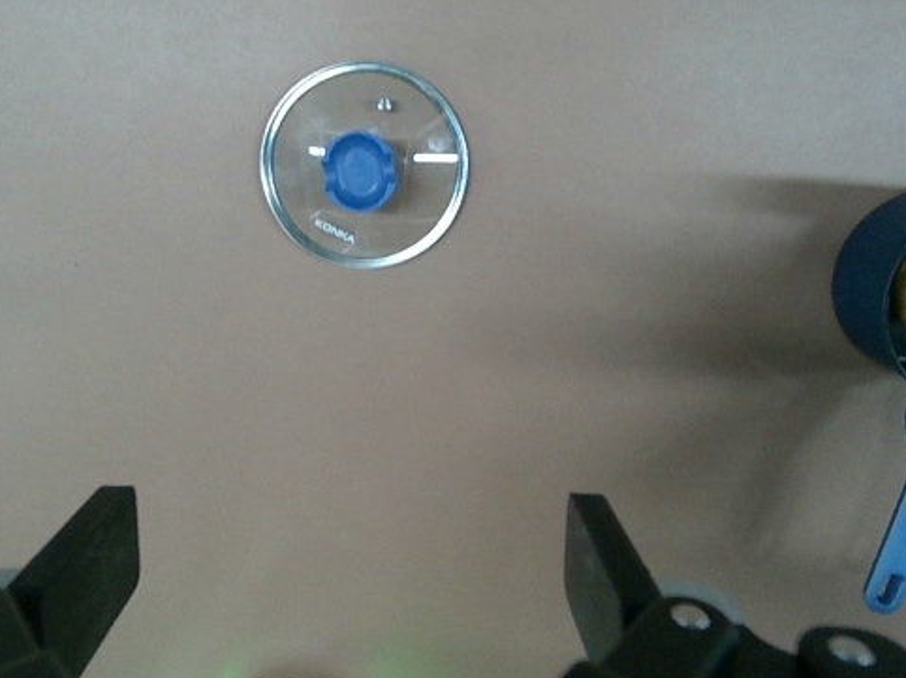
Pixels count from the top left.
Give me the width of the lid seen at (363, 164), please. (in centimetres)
I'd estimate 17.2 cm.
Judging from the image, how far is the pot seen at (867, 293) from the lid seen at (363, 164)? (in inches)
The distance is about 15.9 in.
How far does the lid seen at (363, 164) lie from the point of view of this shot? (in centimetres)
55.9 cm from the camera.
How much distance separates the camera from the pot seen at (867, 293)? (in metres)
It's roughly 0.561 m from the lens.
